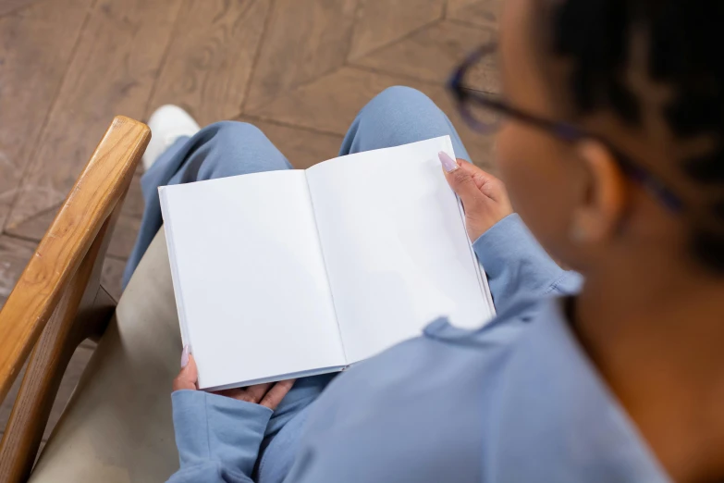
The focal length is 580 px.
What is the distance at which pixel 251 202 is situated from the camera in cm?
69

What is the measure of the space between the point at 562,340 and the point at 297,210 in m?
0.42

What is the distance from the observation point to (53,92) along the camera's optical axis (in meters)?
1.19

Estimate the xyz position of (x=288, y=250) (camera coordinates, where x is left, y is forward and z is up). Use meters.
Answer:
(0.08, 0.68, -0.01)

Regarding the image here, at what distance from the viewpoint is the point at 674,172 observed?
0.76 ft

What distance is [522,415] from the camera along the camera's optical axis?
0.34 m

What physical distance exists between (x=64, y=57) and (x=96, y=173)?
31.9 inches

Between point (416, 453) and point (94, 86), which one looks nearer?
point (416, 453)

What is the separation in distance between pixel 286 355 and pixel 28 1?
108 centimetres

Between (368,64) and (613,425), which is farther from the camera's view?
(368,64)

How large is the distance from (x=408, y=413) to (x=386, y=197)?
33cm

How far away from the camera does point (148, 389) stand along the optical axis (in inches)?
27.2

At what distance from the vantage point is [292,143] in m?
1.20

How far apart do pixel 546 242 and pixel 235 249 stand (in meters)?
0.44

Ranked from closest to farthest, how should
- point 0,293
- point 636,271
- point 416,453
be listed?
point 636,271 → point 416,453 → point 0,293

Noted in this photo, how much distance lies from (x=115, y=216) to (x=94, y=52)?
713 mm

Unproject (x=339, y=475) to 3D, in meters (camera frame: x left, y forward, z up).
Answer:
(0.02, 0.44, -0.18)

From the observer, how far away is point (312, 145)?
1.20 metres

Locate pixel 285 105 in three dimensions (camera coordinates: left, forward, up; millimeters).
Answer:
(161, 1218, 284)

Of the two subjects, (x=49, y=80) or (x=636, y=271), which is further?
(x=49, y=80)

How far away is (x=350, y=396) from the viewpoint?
0.47 meters

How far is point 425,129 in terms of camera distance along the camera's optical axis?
0.80 m

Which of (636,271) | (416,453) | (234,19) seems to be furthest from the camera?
(234,19)
